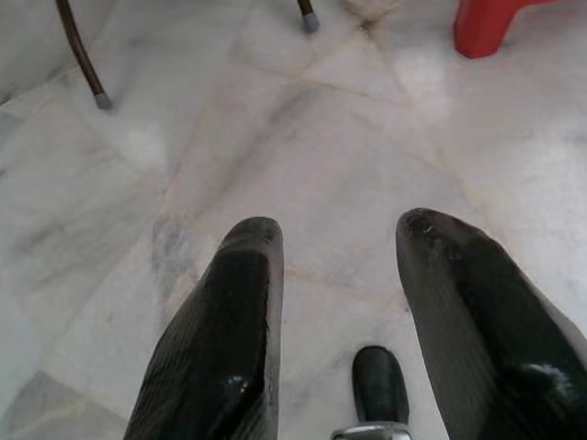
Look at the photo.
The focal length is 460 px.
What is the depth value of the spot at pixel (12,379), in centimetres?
Seen from the camera, the spot at pixel (12,379) lies at a depth of 81.8 centimetres.
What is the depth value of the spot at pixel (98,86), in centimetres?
Seen from the camera, the spot at pixel (98,86) lies at a depth of 85.9 centimetres.
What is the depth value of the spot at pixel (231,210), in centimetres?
Seen from the camera, the spot at pixel (231,210) lies at a depth of 79.9 centimetres.
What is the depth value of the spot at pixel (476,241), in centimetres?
Seen from the camera, the spot at pixel (476,241) lies at a depth of 7.5 centimetres.
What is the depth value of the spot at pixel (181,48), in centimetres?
Seen from the camera, the spot at pixel (181,48) lies at a depth of 90.1 centimetres.
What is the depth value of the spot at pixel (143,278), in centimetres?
Seen from the camera, the spot at pixel (143,278) lies at a depth of 80.1 centimetres.
